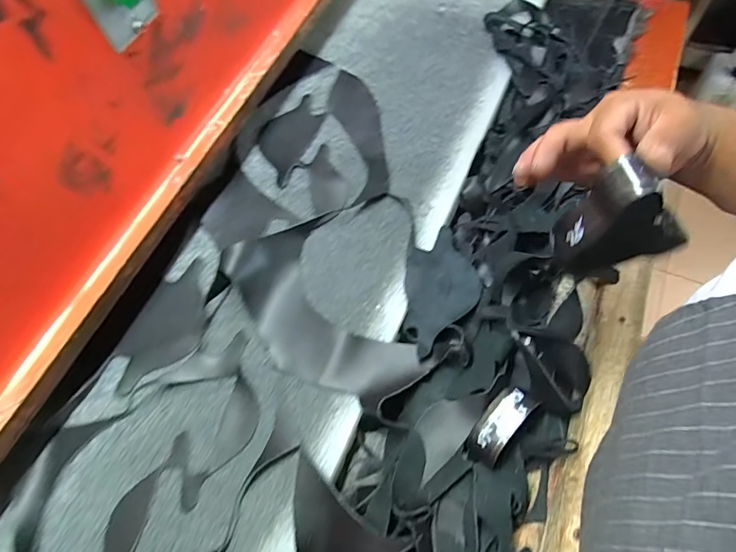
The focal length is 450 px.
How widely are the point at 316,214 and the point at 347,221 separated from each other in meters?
0.04

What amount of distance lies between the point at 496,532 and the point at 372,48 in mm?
640

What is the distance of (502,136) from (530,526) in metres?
0.47

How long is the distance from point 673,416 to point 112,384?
49.1 centimetres

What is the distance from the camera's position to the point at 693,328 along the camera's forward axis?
242 mm

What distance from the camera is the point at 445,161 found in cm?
57.2

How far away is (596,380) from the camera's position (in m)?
0.42

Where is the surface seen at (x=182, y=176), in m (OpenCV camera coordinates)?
(-0.201, -0.109, 0.499)

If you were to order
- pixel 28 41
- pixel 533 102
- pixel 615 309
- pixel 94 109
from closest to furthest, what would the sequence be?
pixel 28 41 < pixel 94 109 < pixel 615 309 < pixel 533 102

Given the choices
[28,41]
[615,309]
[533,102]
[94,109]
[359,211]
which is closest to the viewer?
[28,41]

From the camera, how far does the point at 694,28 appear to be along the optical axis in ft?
5.96

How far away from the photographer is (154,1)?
1.355 feet

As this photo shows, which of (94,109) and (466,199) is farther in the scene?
(466,199)

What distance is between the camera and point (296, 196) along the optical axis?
1.847 feet

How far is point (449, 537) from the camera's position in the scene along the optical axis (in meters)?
0.39

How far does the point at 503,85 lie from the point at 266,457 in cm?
55.9

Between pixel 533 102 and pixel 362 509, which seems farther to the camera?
pixel 533 102

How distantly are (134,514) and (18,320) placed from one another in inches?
8.10

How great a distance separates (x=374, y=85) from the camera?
2.076 feet

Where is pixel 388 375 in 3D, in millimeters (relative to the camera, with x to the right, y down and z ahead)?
(21, 100, 449)

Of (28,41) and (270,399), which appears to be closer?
(28,41)

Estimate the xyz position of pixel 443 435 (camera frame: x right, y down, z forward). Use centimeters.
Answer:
(7.1, 14.9, 41.6)

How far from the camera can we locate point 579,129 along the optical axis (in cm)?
32.9
